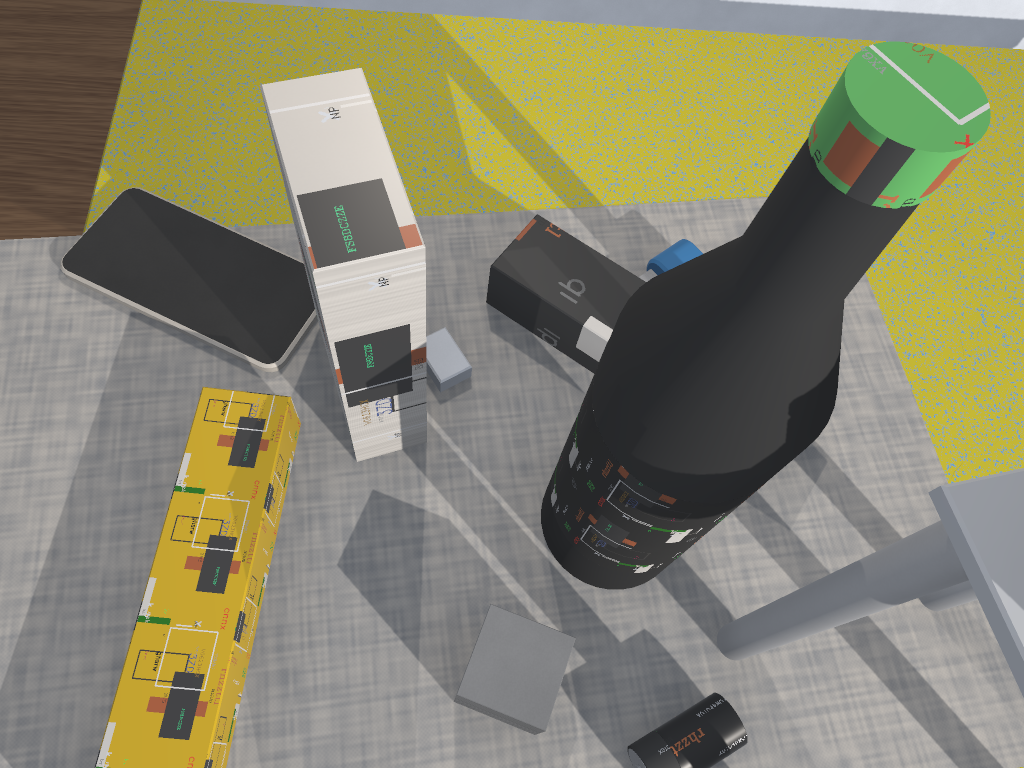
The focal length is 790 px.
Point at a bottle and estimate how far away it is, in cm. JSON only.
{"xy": [752, 327], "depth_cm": 21.3}
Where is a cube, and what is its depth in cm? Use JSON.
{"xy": [515, 670], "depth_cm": 35.0}
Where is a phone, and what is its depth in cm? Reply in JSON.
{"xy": [196, 278], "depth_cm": 46.0}
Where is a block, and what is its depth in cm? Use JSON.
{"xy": [445, 360], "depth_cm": 44.6}
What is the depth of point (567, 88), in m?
0.57
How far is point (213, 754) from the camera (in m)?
0.34
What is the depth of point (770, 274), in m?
0.20
